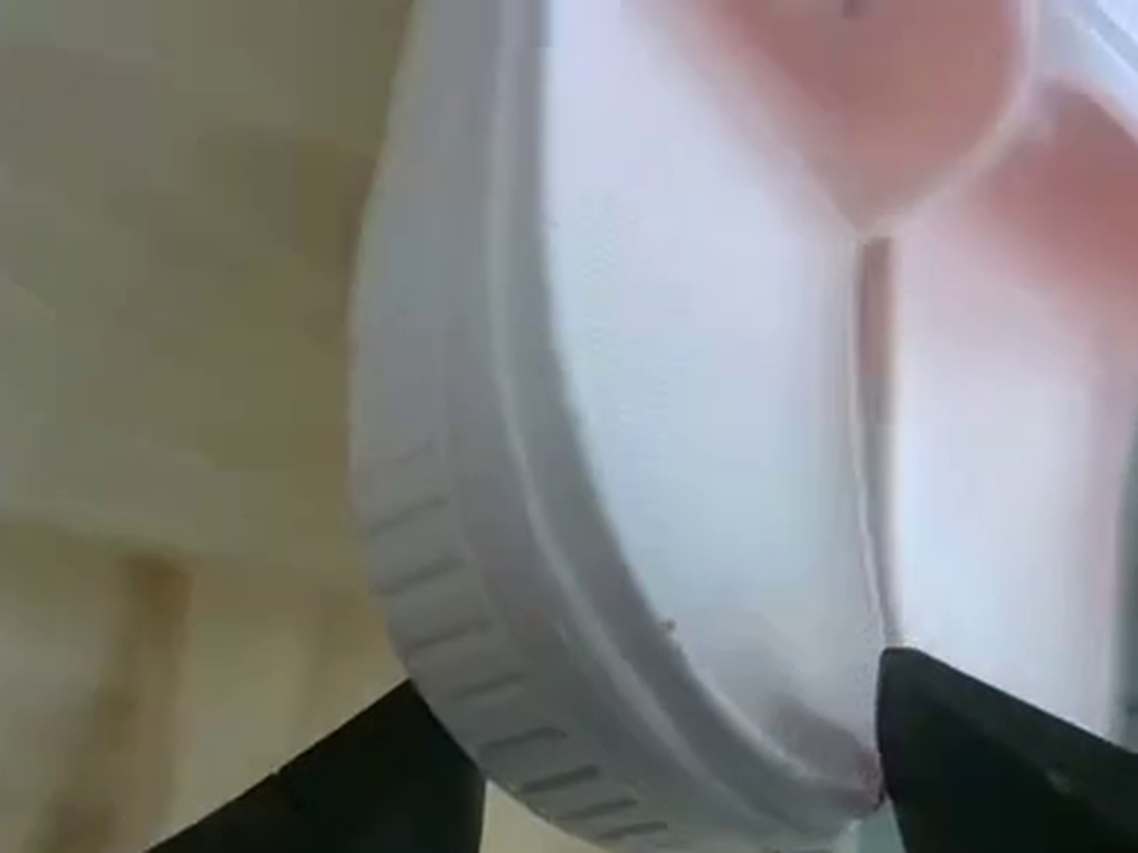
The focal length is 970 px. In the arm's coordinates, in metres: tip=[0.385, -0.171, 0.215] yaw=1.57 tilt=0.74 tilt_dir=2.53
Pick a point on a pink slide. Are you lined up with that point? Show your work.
Pink slide: at (860, 204)
Where the gripper would land if lowered straight down: (473, 712)
Error right in the picture ≈ 0.055 m
Error up in the picture ≈ 0.093 m
Picture right, in the arm's axes = (cos(yaw), sin(yaw)) = (cos(1.57), sin(1.57)) = (0.001, 1.000)
Picture up, in the arm's axes = (-sin(yaw), cos(yaw)) = (-1.000, 0.001)
Move = error right × picture right + error up × picture up = 0.055 × (0.001, 1.000) + 0.093 × (-1.000, 0.001) = (-0.093, 0.055) m
Goal = tip + move = (0.385, -0.171) + (-0.093, 0.055) = (0.292, -0.116) m
Distance to move = √((-0.093)² + 0.055²) = 0.108 m
Lined up (within 0.02 m)? 0.108 ≥ 0.02, so no
